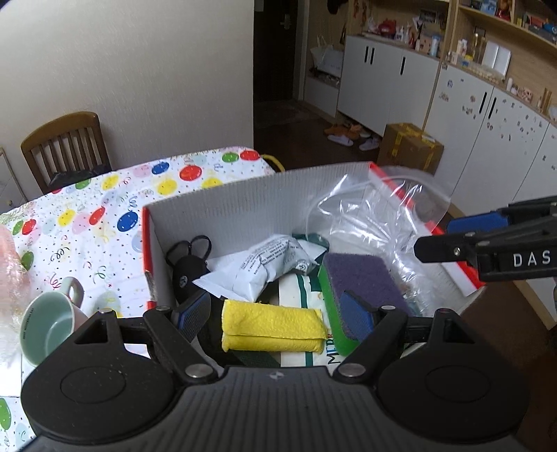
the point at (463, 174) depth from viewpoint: 1.361 m
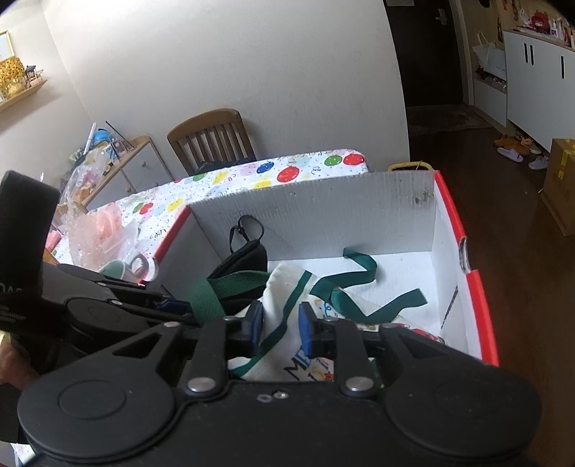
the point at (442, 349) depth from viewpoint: 0.070 m
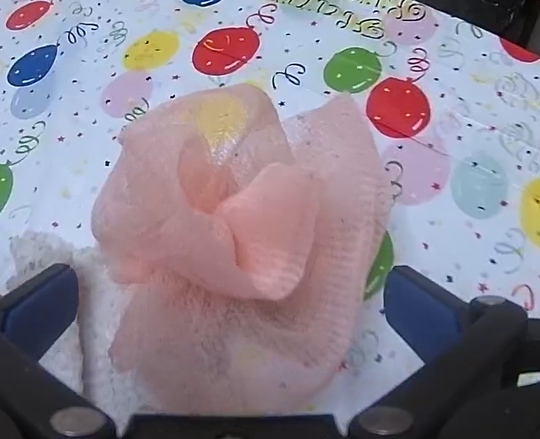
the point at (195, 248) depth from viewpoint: 0.181 m
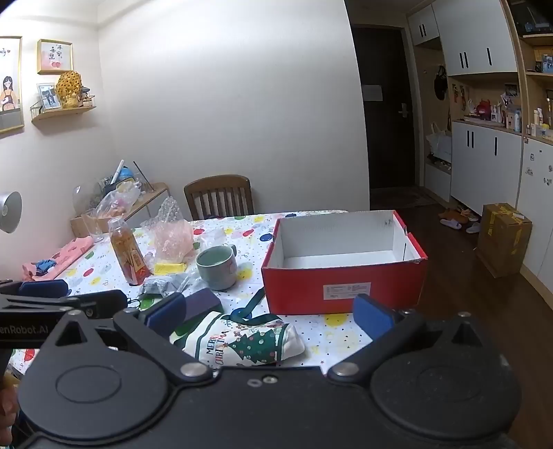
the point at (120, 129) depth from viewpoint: 1.422 m
